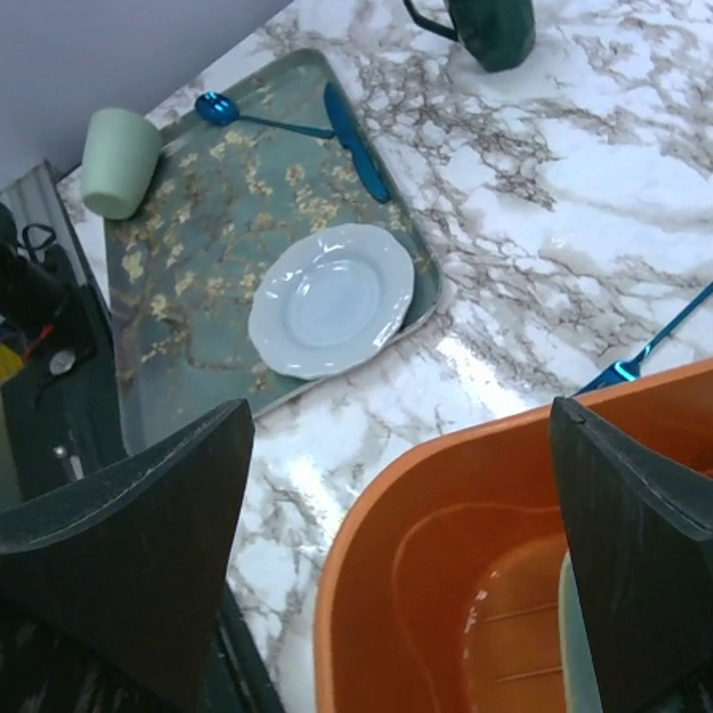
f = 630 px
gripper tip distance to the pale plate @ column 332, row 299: 39.3 cm
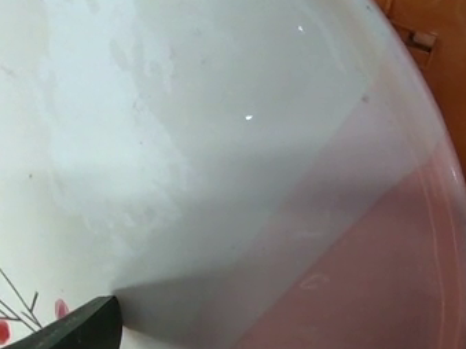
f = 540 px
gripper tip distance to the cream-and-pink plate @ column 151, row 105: 6.3 cm
